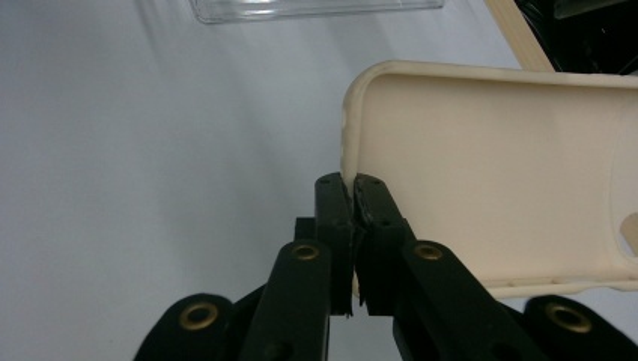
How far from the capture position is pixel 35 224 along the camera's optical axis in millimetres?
161

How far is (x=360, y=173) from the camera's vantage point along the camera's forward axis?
0.090m

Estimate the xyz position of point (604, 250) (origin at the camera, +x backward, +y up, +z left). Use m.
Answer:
(-0.115, -0.025, -0.101)

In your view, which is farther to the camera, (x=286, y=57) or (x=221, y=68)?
(x=286, y=57)

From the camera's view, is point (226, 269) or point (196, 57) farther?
point (196, 57)

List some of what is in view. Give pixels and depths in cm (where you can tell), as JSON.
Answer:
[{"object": "clear tray", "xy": [316, 8]}, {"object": "case", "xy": [488, 167], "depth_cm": 9.9}]

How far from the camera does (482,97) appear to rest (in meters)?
0.094

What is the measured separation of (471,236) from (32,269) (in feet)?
0.637

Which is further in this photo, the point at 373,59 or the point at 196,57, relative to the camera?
the point at 373,59

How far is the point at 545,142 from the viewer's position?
10.1 centimetres

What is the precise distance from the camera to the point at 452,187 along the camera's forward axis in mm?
97

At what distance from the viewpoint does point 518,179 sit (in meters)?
0.102

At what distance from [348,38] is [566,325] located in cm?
26.3

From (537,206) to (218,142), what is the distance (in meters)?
0.172

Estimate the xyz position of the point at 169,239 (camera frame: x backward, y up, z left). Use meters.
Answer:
(-0.181, -0.033, 0.083)

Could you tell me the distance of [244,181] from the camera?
0.675 feet

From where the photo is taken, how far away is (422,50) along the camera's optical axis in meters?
0.301

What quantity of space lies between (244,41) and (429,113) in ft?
0.612
